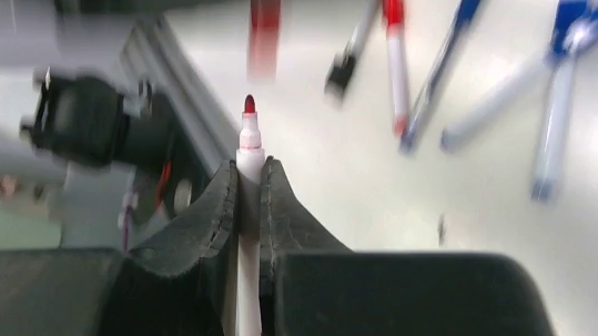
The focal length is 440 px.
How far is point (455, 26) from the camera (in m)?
0.265
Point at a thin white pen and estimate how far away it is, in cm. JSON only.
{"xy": [495, 102], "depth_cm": 23.7}
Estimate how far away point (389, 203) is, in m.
0.271
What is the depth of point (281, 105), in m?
0.377
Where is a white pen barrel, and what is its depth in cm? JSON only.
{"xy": [549, 158], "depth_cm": 20.7}
